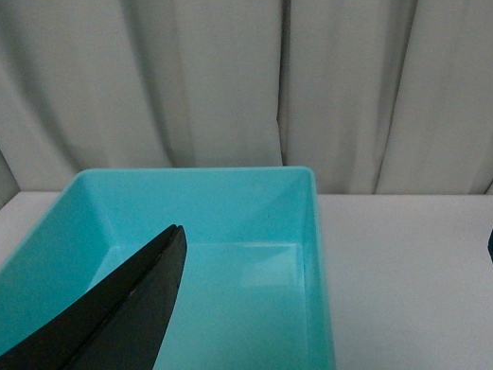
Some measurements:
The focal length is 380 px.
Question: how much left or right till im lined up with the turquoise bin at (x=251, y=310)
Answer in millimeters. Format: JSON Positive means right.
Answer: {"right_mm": -54}

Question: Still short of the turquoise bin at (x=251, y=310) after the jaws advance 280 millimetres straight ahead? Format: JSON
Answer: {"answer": false}

